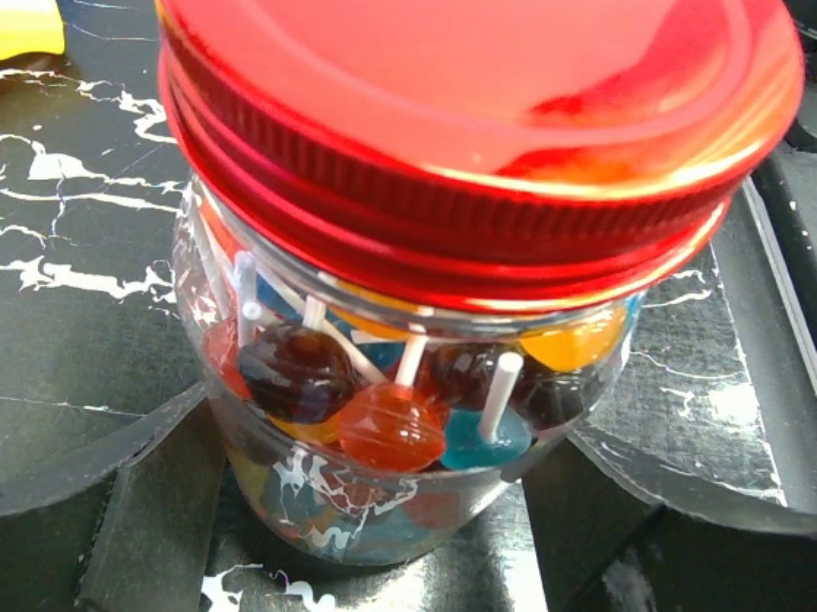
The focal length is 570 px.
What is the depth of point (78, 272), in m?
0.18
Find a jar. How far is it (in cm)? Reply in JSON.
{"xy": [440, 199], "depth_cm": 4.6}
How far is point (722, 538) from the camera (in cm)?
6.3
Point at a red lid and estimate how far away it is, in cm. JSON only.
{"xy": [516, 140], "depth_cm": 4.7}
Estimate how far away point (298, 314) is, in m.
0.07
